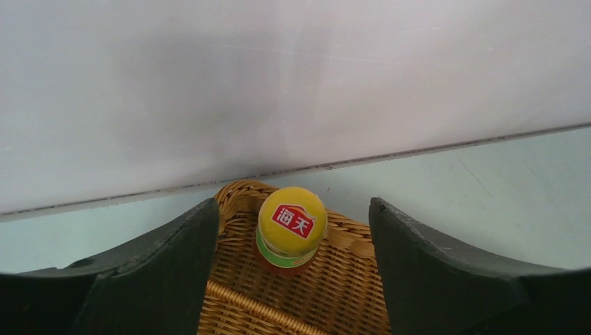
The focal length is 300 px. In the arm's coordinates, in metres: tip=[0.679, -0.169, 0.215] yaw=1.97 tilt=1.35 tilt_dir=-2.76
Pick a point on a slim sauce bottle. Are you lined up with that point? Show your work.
Slim sauce bottle: pixel (290, 232)
Where the gripper would land if lowered straight down: (293, 204)
Error right in the image ~ -0.002 m
Error up in the image ~ -0.014 m
Image right, in the arm's axes = (cos(yaw), sin(yaw)) = (cos(1.97), sin(1.97)) = (-0.389, 0.921)
Image up, in the arm's axes = (-sin(yaw), cos(yaw)) = (-0.921, -0.389)
Move = error right * image right + error up * image up = -0.002 * (-0.389, 0.921) + (-0.014) * (-0.921, -0.389) = (0.014, 0.004) m
Target = tip + move = (0.679, -0.169) + (0.014, 0.004) = (0.693, -0.165) m
Length of the move = sqrt(0.014**2 + 0.004**2) = 0.015 m
Lined up (within 0.02 m)? 0.015 < 0.02, so yes
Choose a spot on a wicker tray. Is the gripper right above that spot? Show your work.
Wicker tray: pixel (327, 301)
Where the gripper would land if lowered straight down: (293, 204)
Error right in the image ~ 0.047 m
Error up in the image ~ -0.036 m
Image right, in the arm's axes = (cos(yaw), sin(yaw)) = (cos(1.97), sin(1.97)) = (-0.389, 0.921)
Image up, in the arm's axes = (-sin(yaw), cos(yaw)) = (-0.921, -0.389)
Move = error right * image right + error up * image up = 0.047 * (-0.389, 0.921) + (-0.036) * (-0.921, -0.389) = (0.015, 0.057) m
Target = tip + move = (0.679, -0.169) + (0.015, 0.057) = (0.694, -0.112) m
Length of the move = sqrt(0.015**2 + 0.057**2) = 0.059 m
Lined up (within 0.02 m)? 0.059 >= 0.02, so no
